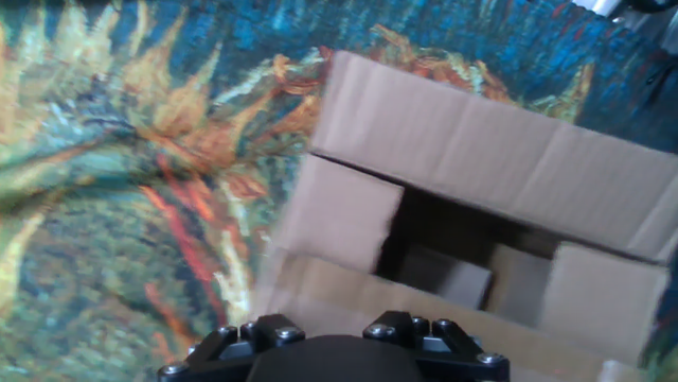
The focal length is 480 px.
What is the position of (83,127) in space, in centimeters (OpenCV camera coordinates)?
(-21.9, -2.7, 39.9)

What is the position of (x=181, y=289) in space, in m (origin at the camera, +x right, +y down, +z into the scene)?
(-0.132, 0.109, 0.386)

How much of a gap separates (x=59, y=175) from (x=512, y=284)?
0.36m

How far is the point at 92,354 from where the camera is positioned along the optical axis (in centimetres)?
38.7

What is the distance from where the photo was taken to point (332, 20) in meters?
0.39

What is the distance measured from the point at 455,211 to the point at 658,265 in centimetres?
14.0

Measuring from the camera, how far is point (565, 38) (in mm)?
381

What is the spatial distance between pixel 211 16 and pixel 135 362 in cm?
30.1

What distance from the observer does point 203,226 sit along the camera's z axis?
0.39 meters

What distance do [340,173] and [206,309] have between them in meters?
0.22

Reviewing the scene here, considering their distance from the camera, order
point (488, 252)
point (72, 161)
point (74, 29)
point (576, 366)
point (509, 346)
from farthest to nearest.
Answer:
point (74, 29) > point (72, 161) > point (488, 252) > point (576, 366) > point (509, 346)

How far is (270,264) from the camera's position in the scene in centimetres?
24.3

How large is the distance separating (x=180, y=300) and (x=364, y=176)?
0.767ft

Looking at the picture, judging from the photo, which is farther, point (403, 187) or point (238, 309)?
point (238, 309)

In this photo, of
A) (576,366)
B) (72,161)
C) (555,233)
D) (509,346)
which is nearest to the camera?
(509,346)

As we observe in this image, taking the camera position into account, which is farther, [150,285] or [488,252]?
[150,285]

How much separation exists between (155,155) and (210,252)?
0.299 feet

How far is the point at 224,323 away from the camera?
38.2 cm

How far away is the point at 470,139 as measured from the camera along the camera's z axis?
23.0cm

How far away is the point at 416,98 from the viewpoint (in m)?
0.23

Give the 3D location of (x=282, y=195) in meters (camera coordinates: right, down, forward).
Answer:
(-0.047, 0.029, 0.388)

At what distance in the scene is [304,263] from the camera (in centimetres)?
23.6

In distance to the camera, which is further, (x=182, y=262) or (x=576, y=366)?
(x=182, y=262)
